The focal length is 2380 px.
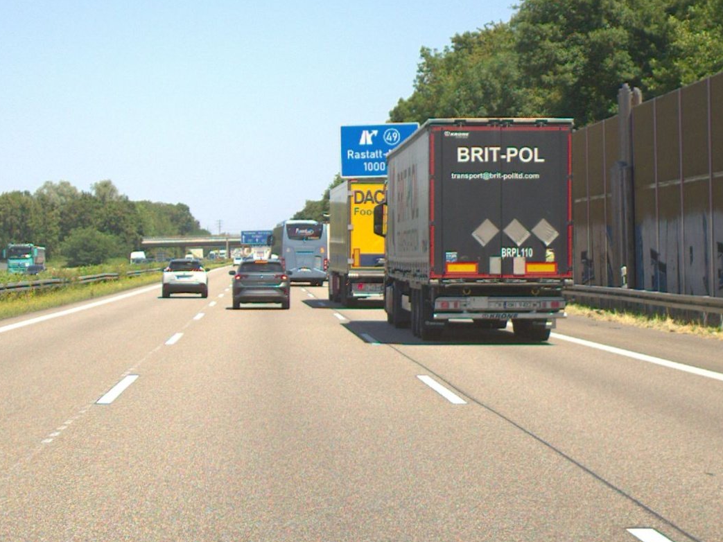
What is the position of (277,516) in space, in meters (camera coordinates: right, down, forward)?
(-0.50, 1.45, 14.16)

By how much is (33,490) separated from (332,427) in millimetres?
6331

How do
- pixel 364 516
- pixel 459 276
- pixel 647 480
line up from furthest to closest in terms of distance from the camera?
pixel 459 276, pixel 647 480, pixel 364 516

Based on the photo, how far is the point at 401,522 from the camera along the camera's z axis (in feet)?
45.5

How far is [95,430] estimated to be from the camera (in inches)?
833

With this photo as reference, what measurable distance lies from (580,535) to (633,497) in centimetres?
213

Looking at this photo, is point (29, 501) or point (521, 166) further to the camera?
point (521, 166)

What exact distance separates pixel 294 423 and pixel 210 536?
9.10 meters

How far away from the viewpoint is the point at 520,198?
41.0m

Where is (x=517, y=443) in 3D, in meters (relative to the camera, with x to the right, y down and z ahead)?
(1.29, 1.42, 19.75)

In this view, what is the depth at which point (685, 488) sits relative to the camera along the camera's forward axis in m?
15.9

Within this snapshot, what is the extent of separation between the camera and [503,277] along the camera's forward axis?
134 feet

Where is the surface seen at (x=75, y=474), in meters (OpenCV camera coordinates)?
(-2.03, 1.43, 16.80)

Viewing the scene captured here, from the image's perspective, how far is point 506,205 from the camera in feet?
134

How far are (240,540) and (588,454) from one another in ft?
20.6

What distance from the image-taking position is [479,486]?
16160mm

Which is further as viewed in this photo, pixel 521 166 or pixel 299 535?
pixel 521 166

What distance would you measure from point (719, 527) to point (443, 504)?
6.65 feet

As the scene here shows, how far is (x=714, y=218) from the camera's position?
61660 mm

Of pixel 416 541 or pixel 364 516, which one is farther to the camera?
pixel 364 516

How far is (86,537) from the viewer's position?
13.1 metres

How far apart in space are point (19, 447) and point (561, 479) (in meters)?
5.03

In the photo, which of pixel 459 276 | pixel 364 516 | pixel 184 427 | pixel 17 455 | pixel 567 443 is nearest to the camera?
pixel 364 516
